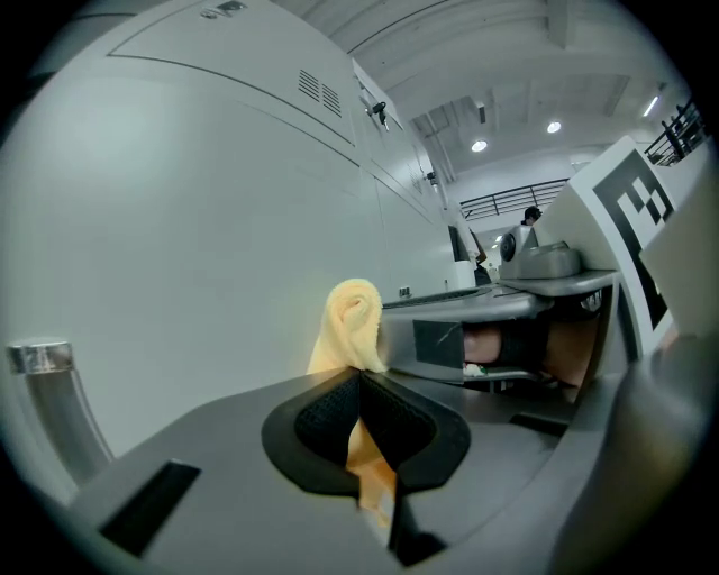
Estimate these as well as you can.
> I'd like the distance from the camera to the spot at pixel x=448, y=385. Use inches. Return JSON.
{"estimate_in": 2.4}
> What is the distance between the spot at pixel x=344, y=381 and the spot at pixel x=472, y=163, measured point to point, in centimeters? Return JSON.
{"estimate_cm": 704.2}
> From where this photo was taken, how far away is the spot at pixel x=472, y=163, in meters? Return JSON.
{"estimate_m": 4.339}
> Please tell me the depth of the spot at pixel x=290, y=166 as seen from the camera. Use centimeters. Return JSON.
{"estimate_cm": 10.7}
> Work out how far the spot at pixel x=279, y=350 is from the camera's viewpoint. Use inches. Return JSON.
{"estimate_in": 3.5}
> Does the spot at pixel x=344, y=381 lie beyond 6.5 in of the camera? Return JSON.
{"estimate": false}
